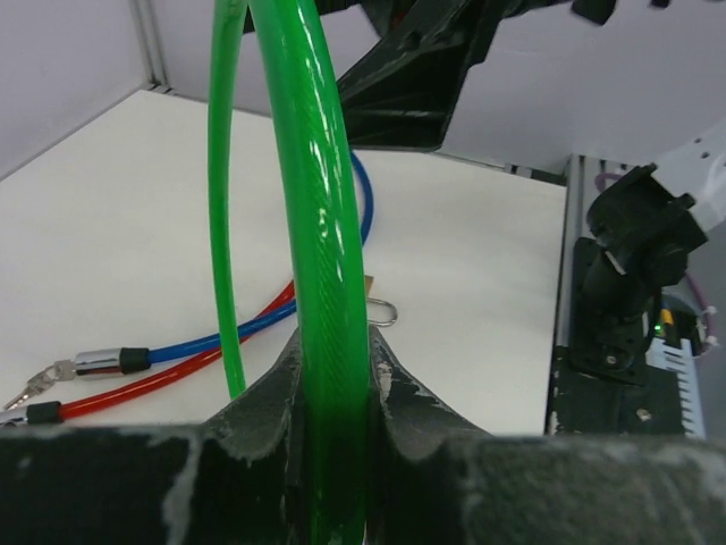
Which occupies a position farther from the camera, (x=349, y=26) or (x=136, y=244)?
(x=349, y=26)

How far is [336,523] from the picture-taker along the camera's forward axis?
0.298ft

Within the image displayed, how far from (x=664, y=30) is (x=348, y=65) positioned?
416 millimetres

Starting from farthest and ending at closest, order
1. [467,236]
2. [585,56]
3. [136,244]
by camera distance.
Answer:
[585,56] > [467,236] > [136,244]

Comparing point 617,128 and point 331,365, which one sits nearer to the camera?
point 331,365

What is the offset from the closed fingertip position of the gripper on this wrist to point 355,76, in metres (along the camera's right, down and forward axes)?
(0.004, -0.103, 0.060)

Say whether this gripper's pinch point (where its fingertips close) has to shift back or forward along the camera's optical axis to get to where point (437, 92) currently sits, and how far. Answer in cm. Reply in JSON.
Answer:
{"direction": "forward", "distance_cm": 7.5}

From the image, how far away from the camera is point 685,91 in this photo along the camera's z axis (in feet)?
2.104

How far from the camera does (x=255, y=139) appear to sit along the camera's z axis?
28.51 inches

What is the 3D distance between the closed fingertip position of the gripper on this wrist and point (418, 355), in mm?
334

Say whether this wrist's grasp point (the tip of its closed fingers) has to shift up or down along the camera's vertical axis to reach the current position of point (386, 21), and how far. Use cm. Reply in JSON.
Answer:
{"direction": "up", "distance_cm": 15.8}

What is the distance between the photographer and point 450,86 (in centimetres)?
21.8

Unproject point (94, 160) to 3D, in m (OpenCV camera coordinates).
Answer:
(-0.373, -0.155, 0.664)

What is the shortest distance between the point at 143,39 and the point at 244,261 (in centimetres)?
53.0

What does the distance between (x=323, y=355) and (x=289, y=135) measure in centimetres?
4.0

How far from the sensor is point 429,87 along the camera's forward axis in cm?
22.3

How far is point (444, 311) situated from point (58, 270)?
0.417m

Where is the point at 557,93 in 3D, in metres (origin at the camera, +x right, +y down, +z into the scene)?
(0.271, -0.249, 0.691)

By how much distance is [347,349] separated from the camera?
0.089 meters

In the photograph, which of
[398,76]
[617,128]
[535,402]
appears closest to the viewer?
[398,76]

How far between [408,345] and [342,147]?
0.404m

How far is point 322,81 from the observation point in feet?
0.289

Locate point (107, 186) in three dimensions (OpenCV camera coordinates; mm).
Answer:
(-334, -112, 625)

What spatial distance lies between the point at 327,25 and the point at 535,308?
0.507 meters

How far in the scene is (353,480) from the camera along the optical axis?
9.0cm

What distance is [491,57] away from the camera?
2.258 feet

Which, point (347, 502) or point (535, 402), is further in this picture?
point (535, 402)
